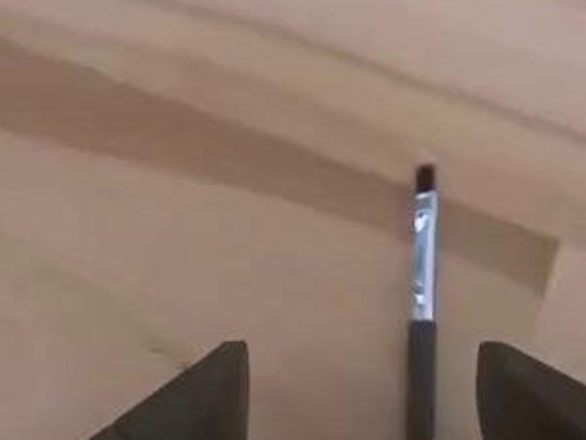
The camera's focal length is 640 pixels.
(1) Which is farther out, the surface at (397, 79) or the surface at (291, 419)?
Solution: the surface at (397, 79)
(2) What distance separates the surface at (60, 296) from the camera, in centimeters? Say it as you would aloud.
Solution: fifteen centimetres
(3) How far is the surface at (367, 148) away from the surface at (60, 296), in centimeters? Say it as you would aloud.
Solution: eight centimetres
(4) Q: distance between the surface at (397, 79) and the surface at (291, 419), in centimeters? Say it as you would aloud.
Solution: nine centimetres
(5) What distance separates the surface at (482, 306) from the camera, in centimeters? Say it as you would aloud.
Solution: fourteen centimetres
